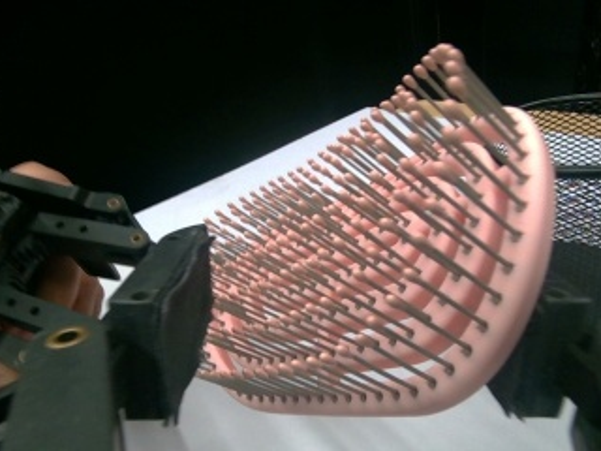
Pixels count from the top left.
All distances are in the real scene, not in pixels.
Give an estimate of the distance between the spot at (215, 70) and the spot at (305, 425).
105.7 centimeters
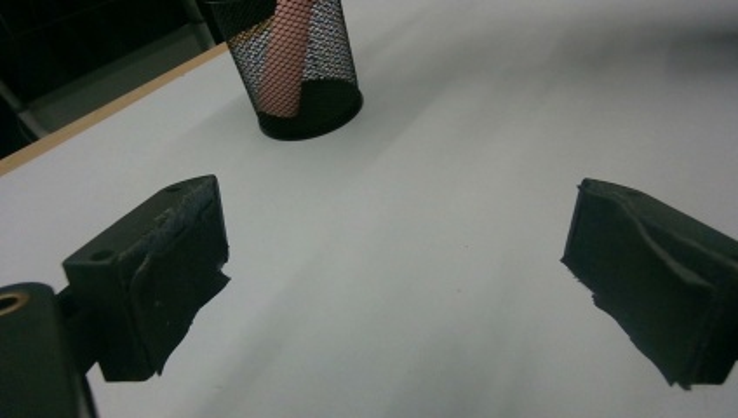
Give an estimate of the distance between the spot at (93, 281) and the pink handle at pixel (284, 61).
21.4 centimeters
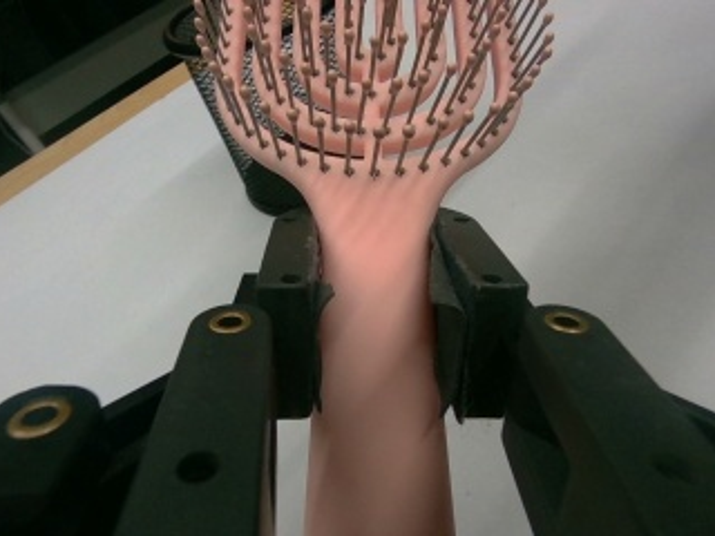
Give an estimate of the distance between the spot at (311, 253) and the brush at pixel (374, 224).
1.4 centimeters
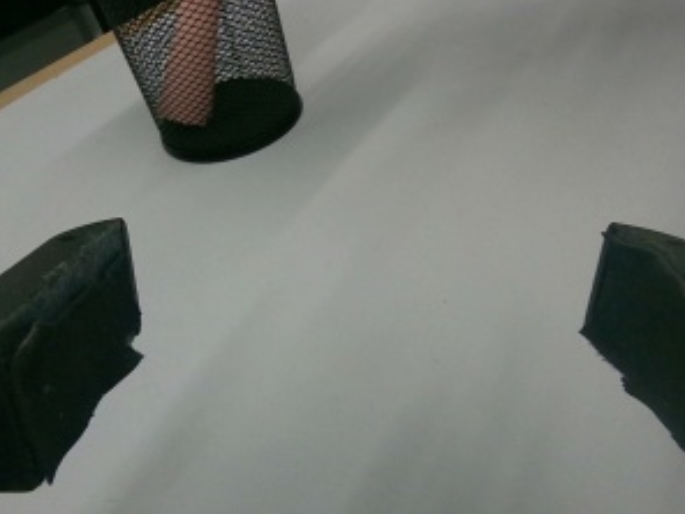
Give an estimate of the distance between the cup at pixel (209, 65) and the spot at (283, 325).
14.4 centimeters
